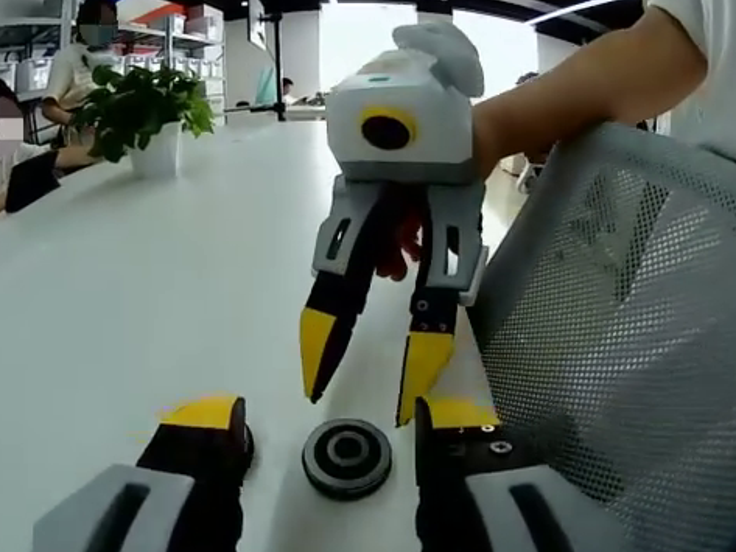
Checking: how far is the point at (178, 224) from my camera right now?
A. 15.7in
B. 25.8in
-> A
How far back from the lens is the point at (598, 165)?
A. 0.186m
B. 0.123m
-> A
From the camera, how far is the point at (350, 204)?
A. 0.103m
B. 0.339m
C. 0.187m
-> C
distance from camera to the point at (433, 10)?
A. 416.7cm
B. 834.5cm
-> A
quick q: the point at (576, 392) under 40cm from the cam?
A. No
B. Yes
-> B
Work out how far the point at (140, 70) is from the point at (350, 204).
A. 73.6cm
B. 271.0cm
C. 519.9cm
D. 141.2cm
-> A
